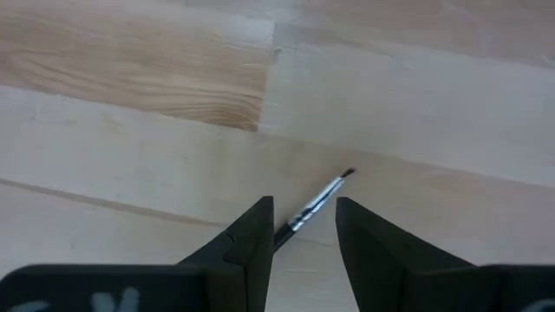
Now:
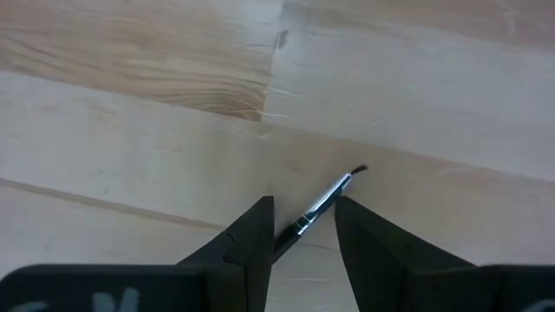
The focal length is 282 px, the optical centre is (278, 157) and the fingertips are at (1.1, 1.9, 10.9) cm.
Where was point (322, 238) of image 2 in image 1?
[316, 234]
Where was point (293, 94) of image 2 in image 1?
[286, 107]
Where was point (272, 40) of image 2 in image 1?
[266, 57]
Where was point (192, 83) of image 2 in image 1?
[195, 98]
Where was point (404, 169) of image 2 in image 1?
[389, 172]
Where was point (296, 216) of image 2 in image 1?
[291, 213]
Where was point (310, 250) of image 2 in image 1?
[305, 245]
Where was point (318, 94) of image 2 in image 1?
[308, 107]
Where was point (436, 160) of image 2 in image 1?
[421, 164]
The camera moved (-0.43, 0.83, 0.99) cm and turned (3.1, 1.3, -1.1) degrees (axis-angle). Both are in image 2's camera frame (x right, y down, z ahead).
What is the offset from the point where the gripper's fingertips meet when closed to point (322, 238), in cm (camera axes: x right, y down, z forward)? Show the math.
Same point in image 1: (316, 234)
Lens distortion: small
Corrected for the turn = (316, 234) rotated by (-3.1, -1.3, 1.1) degrees = (308, 251)
Parallax in x = 308 - 322 = -14 px
Pixels from centre = 308 - 278 = 30 px
Depth = (focal length * move right - pixels from centre * move ahead) / parallax = (282 * (-0.43) - 30 * 0.99) / (-14) = (-121.26 - 29.7) / (-14) = -150.96 / (-14) = 10.8 cm
Right of the camera = (x - centre x) * depth / focal length = (322 - 278) * 10.8 / 282 = 1.7 cm
Down from the camera = (y - centre y) * depth / focal length = (238 - 157) * 10.8 / 282 = 3.1 cm
From the fingertips = (right, down, depth) - fingertips = (1.7, 3.1, 10.8) - (1.1, 1.9, 10.9) = (0.6, 1.2, -0.1) cm
Would closing now pinch that exact spot? maybe
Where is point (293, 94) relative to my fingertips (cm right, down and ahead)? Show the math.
Same point in image 1: (286, 107)
Lens distortion: small
Corrected for the turn = (286, 107) rotated by (-3.1, -1.3, 1.1) degrees = (280, 123)
Parallax in y = 123 - 94 = 29 px
Pixels from centre = 123 - 157 = -34 px
Depth = (focal length * move down - pixels from centre * move ahead) / parallax = (282 * 0.83 - (-34) * 0.99) / 29 = (234.06 - (-33.66)) / 29 = 267.72 / 29 = 9.2 cm
Right of the camera = (x - centre x) * depth / focal length = (293 - 278) * 9.2 / 282 = 0.5 cm
Down from the camera = (y - centre y) * depth / focal length = (94 - 157) * 9.2 / 282 = -2.1 cm
From the fingertips = (right, down, depth) - fingertips = (0.5, -2.1, 9.2) - (1.1, 1.9, 10.9) = (-0.6, -4.0, -1.7) cm
Would closing now pinch that exact spot? no
